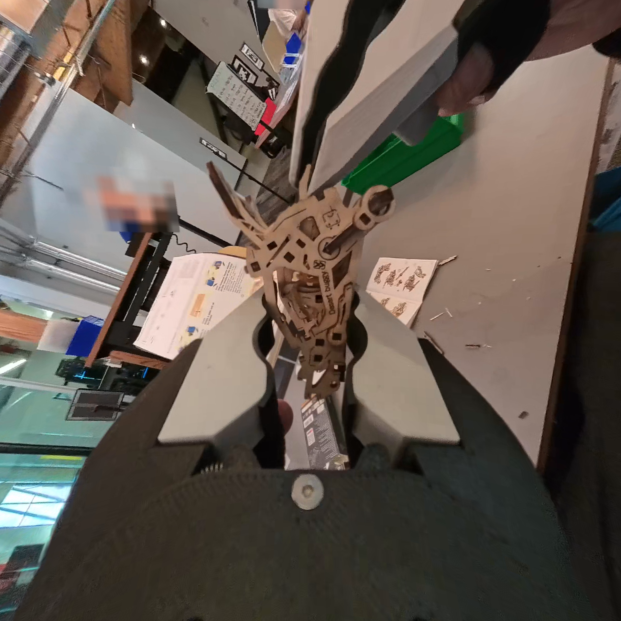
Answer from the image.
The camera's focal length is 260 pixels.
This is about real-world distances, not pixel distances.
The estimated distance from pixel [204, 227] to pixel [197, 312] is 4494 millimetres.
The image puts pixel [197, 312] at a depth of 633 millimetres.
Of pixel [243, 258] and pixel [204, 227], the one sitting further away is pixel [204, 227].
